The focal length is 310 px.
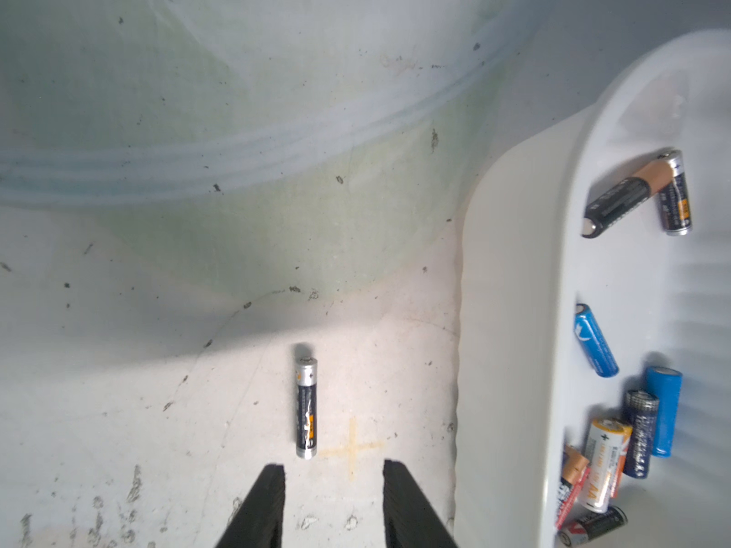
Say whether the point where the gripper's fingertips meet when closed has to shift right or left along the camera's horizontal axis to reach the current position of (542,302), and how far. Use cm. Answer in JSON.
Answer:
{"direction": "right", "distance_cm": 6.1}

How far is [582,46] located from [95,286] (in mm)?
234

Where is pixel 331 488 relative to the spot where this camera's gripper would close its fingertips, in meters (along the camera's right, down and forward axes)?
(-0.008, 0.045, 0.056)

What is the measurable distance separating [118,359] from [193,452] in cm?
5.0

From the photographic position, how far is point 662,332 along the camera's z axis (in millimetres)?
200

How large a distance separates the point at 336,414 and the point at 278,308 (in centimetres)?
5.6

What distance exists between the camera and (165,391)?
0.392ft

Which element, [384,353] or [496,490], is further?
[384,353]

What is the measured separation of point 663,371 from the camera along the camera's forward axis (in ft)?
0.637

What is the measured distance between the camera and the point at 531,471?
100 millimetres

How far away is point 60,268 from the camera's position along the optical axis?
0.341 feet

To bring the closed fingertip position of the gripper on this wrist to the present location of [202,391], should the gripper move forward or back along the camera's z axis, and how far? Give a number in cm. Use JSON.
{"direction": "forward", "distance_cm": 3.2}

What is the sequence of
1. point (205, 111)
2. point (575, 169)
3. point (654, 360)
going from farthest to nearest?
point (654, 360), point (205, 111), point (575, 169)

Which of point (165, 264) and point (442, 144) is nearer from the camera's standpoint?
point (165, 264)

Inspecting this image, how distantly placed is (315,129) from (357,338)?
0.284 feet

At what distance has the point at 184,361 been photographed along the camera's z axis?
0.396 feet

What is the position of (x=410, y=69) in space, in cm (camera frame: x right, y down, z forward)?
(1.8, -8.0, 13.5)

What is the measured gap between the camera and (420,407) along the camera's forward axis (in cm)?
15.7

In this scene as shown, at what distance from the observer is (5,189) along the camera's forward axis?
0.316ft

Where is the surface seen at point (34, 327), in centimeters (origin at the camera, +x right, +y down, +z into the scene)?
(-12.6, 1.9, 10.3)

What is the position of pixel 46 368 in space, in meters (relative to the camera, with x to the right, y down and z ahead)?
(-0.124, 0.034, 0.106)

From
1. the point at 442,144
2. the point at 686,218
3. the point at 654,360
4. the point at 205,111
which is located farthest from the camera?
the point at 654,360

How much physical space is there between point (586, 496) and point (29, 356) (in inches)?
11.10

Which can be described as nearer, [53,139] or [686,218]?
[53,139]

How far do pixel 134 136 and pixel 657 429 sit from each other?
0.296m

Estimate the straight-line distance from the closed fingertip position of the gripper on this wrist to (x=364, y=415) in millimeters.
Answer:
58

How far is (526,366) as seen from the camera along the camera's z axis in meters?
0.103
